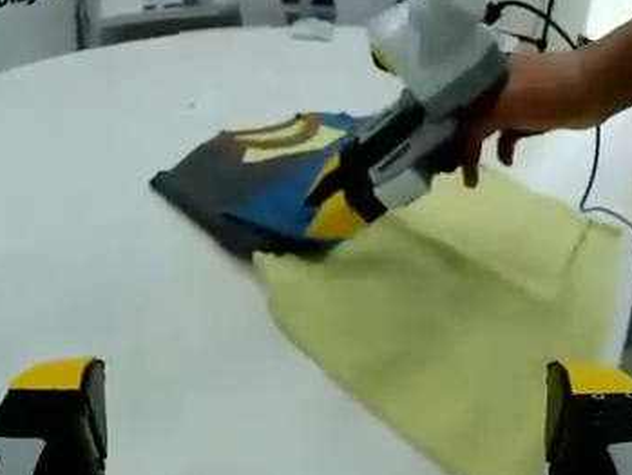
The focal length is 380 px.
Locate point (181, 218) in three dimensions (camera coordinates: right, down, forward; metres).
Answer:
(-0.113, -0.014, 0.312)

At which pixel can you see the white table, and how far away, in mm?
[71,251], 261 mm

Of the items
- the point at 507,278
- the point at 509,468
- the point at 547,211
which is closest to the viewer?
the point at 509,468

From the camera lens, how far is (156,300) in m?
0.241

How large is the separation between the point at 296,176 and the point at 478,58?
219 millimetres

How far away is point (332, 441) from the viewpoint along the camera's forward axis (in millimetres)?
181

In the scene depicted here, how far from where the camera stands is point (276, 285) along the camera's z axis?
260mm

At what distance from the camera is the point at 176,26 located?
2278mm

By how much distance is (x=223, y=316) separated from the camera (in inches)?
9.43

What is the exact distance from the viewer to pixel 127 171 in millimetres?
360

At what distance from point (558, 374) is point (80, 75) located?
2.759 feet

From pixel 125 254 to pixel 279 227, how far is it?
0.402 ft

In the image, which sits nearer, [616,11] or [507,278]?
[507,278]

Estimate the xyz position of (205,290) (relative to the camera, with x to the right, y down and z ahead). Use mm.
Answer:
(-75, 37, 255)

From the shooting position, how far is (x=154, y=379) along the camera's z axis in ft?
0.641

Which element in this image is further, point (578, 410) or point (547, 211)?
point (547, 211)

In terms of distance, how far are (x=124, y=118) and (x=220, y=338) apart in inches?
14.90

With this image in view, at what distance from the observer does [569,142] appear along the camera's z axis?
600mm

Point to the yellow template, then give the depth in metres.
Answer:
(460, 305), 0.264 metres
